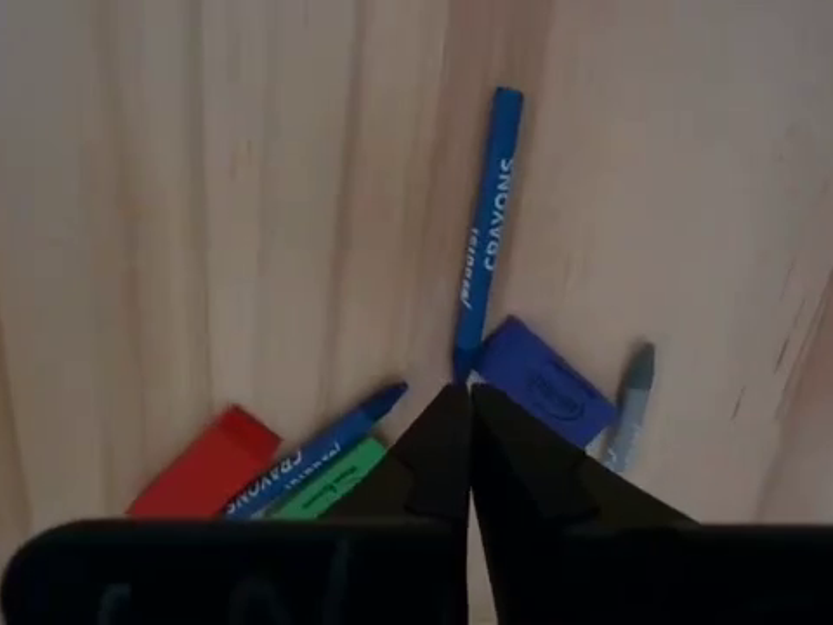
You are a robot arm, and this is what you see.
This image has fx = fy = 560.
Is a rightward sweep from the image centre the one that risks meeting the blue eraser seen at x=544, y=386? Yes.
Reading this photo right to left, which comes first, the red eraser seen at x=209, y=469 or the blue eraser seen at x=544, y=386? The blue eraser.
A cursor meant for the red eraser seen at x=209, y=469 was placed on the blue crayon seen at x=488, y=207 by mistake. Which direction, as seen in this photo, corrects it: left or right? Left.
